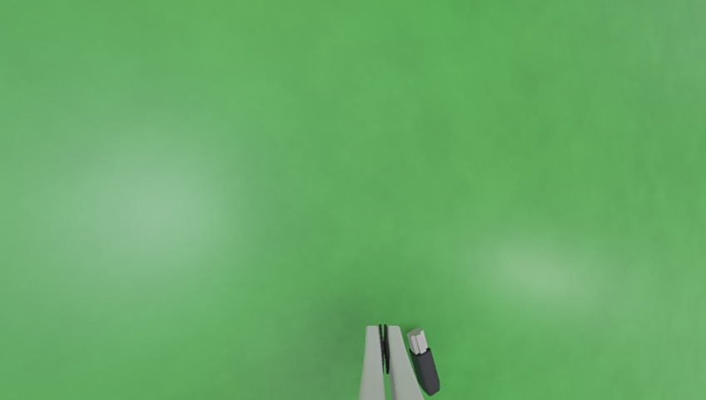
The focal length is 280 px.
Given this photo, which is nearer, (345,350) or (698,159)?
(345,350)

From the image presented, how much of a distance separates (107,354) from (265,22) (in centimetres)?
22.5

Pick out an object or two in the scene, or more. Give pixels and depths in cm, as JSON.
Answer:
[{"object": "plug", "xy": [423, 362], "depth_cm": 21.3}]

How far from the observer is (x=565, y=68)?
29.9cm

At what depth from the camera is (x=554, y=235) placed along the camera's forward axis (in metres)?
0.288

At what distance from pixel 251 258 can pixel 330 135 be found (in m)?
0.103

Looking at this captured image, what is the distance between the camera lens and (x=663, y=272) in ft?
1.184

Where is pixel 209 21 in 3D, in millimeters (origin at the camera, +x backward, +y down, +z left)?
(-177, -114, 92)

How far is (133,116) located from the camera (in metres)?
0.162

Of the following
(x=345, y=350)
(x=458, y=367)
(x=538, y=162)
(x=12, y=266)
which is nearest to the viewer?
(x=12, y=266)

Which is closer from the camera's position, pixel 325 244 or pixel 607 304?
pixel 325 244

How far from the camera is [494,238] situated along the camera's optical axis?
0.851 ft

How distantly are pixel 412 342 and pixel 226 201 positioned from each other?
0.172 m

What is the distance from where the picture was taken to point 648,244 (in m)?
0.350

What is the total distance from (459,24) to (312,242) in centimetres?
23.1

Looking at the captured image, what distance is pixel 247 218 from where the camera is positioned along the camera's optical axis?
18.3 cm

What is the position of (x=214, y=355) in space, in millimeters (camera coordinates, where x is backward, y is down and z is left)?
(-175, 98, 87)

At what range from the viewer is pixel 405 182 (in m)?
0.226
